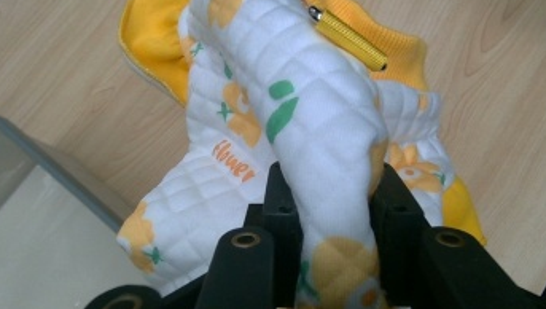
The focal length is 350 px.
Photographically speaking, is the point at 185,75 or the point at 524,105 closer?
the point at 185,75

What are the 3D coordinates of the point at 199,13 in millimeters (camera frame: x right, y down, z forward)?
(-26, -50, 125)

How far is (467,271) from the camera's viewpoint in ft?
0.195

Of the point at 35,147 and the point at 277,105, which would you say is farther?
the point at 35,147

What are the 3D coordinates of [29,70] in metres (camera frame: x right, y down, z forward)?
(-0.249, -0.085, 0.369)

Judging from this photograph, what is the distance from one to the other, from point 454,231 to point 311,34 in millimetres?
58

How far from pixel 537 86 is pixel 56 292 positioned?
0.458 m

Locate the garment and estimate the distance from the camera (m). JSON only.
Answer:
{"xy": [306, 125], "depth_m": 0.080}

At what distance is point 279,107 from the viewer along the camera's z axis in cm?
8.3

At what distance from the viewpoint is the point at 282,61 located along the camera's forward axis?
86 millimetres

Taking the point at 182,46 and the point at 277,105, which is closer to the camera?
the point at 277,105

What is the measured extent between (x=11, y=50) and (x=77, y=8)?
8.0cm

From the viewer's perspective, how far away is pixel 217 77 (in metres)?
0.140

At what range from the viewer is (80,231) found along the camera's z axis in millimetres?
318

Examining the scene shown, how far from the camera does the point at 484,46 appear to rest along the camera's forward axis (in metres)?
0.302

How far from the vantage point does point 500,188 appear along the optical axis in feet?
0.899

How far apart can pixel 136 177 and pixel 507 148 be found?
327mm

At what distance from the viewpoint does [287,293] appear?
79 millimetres
